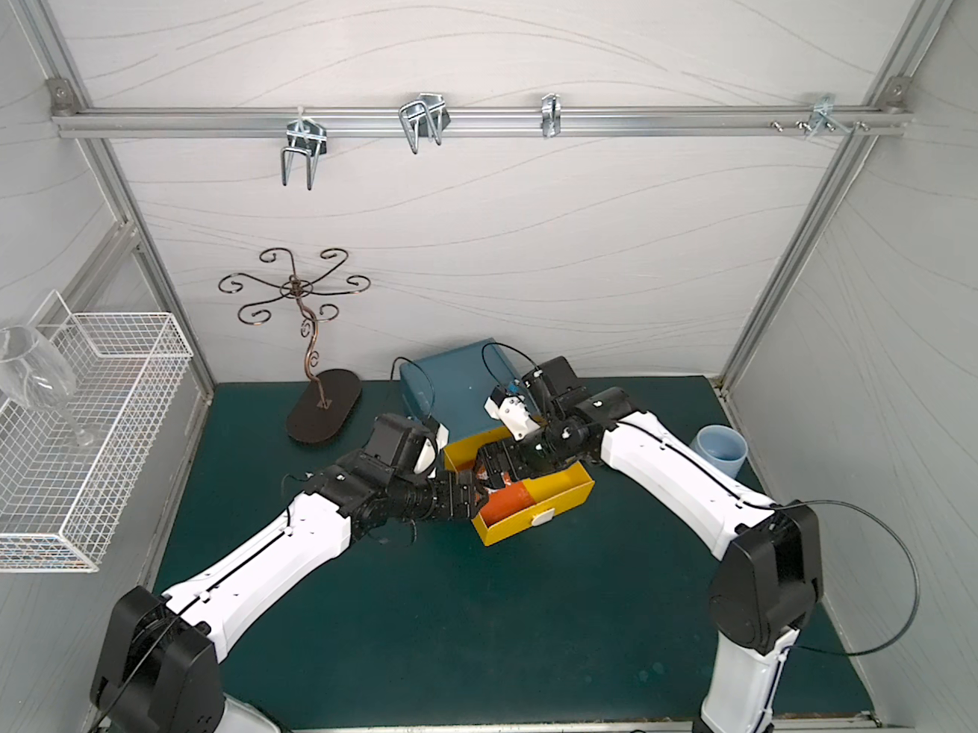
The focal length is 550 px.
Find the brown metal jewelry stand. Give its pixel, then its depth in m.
(327, 398), 1.170 m
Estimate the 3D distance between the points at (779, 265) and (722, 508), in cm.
74.3
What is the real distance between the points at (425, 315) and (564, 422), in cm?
56.4
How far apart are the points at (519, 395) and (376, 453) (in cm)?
26.6
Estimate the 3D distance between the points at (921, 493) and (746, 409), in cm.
47.7
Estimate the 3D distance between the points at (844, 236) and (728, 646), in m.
0.77
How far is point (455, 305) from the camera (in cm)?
114.3
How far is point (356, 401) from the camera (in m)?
1.18
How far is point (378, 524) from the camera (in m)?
0.61
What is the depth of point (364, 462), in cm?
64.1
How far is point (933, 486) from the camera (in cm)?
75.4
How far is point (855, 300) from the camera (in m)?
0.90
